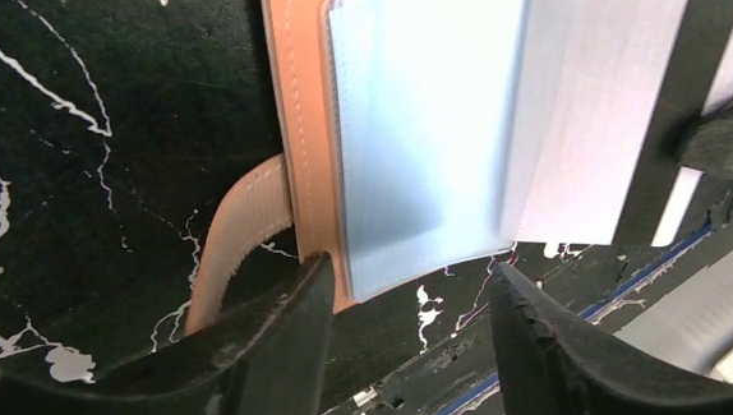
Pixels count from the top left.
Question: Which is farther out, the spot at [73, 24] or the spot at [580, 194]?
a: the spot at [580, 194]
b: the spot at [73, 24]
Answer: a

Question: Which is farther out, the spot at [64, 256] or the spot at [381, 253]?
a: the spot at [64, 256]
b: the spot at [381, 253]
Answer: b

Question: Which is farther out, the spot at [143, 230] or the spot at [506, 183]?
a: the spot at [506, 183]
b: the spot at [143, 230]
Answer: a

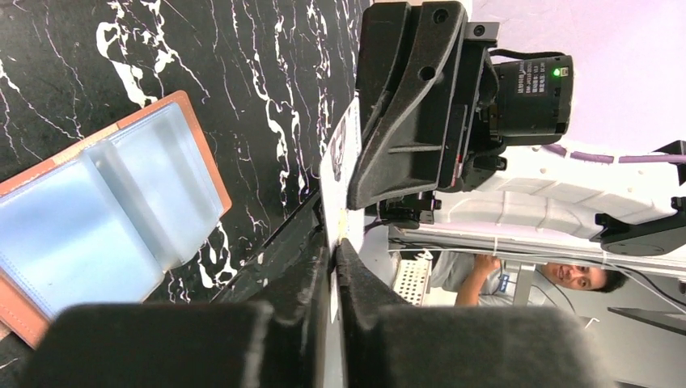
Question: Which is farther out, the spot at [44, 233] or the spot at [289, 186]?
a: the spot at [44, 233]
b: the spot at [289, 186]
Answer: b

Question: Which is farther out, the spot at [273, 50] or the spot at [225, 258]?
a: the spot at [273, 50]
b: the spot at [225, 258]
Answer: a

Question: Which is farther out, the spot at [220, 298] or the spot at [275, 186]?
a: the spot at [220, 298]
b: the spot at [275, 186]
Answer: b

